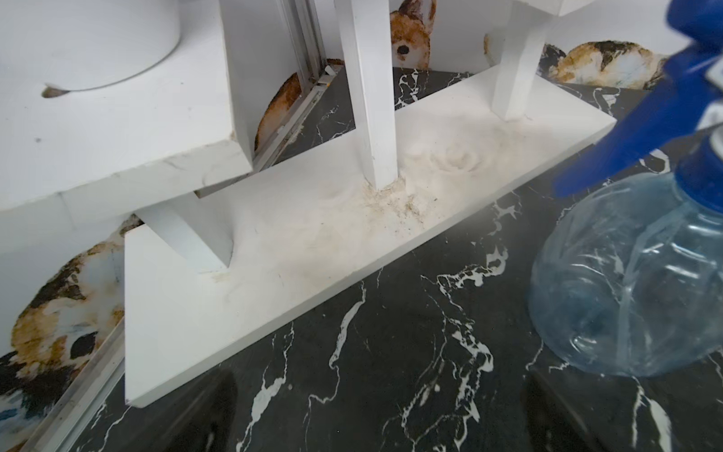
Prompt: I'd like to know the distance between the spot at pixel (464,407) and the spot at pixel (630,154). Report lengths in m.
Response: 0.159 meters.

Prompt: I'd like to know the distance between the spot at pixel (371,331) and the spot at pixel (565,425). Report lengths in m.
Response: 0.156 meters.

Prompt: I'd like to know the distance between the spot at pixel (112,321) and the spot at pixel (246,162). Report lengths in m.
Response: 0.288 meters.

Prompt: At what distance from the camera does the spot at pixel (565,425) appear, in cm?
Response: 7.5 centimeters.

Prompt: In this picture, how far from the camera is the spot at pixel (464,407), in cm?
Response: 18.8 centimeters.

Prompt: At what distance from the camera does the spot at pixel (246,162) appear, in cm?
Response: 11.7 centimeters.

